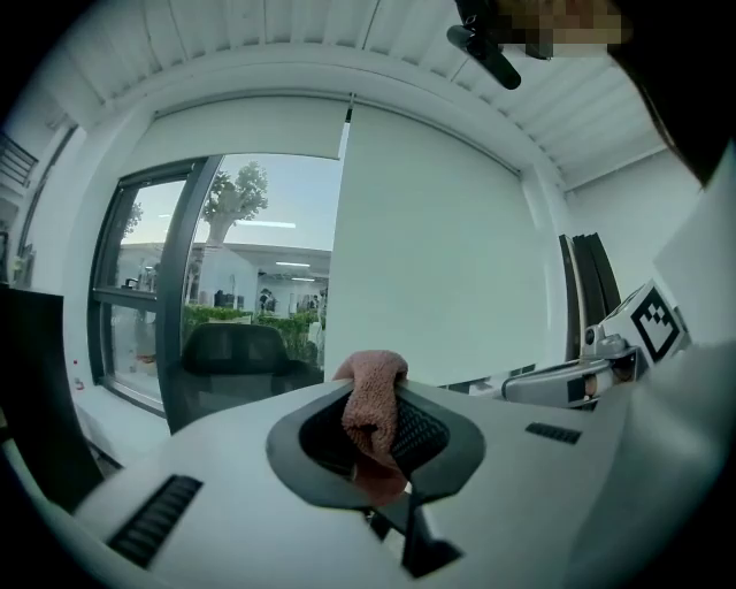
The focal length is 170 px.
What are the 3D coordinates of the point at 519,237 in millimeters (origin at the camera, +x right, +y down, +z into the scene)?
(1240, -464, 1123)

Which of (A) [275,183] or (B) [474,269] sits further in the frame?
(B) [474,269]

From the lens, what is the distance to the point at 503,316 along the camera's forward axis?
0.97 m

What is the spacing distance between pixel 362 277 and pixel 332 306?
0.611 ft

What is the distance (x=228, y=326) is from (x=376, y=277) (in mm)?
628

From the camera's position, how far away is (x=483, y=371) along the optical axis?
2.889 ft

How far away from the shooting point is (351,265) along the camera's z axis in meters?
0.78

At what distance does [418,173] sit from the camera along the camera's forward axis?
36.23 inches

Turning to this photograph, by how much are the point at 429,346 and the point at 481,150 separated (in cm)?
177.3

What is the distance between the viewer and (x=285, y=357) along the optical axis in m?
0.55

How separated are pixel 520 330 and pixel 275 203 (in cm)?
178.7

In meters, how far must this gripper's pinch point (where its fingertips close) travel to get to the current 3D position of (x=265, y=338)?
0.57

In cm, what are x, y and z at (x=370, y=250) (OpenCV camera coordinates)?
(1.3, -20.7, 80.3)

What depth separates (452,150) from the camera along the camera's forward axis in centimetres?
103.8

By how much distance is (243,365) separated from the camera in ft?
1.57

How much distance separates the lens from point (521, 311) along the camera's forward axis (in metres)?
1.03

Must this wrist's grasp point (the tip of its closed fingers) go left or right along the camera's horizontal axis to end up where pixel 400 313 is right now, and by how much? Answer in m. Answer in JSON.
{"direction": "right", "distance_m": 0.146}

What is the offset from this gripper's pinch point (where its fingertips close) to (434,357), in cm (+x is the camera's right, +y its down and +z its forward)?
(32.6, 26.7, 70.9)

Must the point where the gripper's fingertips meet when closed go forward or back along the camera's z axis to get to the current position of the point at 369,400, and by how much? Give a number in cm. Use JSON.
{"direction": "back", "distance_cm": 3.5}

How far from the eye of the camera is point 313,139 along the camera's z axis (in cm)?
78.4

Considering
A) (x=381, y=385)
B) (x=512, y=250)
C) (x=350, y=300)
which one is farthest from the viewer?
(x=512, y=250)

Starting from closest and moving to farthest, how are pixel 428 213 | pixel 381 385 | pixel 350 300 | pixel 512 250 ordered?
pixel 381 385 < pixel 350 300 < pixel 428 213 < pixel 512 250

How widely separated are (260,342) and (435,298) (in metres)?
0.80

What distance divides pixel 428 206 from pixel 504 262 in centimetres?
68.5

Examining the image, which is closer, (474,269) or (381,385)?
(381,385)

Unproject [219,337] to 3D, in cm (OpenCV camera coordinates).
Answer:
(-48.9, 14.4, 45.8)

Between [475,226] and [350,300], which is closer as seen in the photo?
[350,300]
